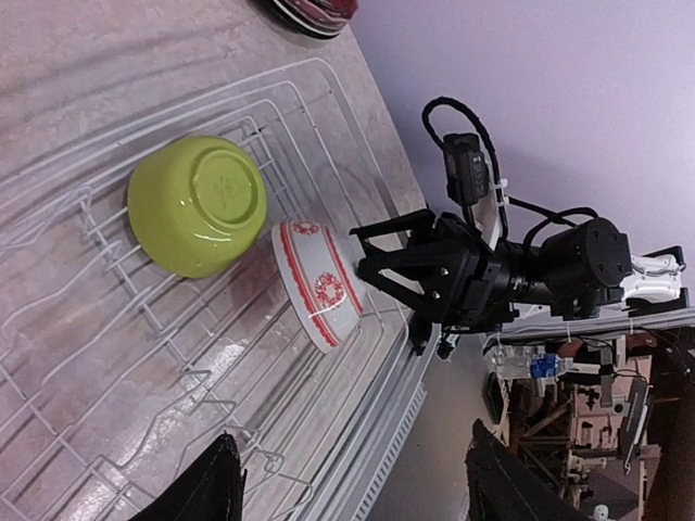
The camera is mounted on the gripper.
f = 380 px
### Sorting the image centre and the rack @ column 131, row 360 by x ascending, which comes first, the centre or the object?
the object

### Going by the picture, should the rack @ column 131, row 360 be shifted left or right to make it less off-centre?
right

